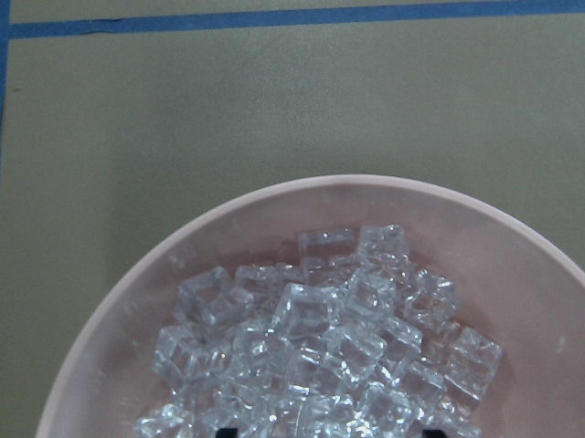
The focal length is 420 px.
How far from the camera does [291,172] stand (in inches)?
9.64

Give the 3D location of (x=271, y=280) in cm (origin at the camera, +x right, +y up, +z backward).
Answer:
(-0.9, -2.8, -18.5)

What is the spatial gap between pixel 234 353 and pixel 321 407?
4.3 centimetres

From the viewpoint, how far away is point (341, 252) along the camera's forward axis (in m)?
0.18

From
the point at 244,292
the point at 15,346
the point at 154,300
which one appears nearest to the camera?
the point at 154,300

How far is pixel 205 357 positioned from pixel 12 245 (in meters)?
0.14

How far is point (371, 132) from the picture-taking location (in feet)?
0.82

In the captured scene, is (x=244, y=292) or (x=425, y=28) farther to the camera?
(x=425, y=28)

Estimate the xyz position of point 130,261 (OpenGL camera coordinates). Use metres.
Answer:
(-0.092, -0.025, -0.237)

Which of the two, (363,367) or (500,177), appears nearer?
(363,367)

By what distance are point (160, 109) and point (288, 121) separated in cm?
7.6

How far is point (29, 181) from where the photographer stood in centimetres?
24.1

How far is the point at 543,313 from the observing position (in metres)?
0.16

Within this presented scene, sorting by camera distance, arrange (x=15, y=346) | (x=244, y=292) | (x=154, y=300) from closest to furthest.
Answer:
(x=154, y=300), (x=244, y=292), (x=15, y=346)

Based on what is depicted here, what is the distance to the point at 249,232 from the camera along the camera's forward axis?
157 millimetres

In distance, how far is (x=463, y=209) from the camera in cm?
14.5

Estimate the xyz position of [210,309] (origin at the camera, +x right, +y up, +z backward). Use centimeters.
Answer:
(-3.5, -3.9, -17.7)

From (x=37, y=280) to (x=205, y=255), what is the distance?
0.13 meters

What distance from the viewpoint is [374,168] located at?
0.25 meters

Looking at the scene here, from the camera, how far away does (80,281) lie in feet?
0.77

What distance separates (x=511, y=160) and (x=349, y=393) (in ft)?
0.54

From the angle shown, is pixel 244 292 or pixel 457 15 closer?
pixel 244 292

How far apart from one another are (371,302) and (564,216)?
14.4 centimetres
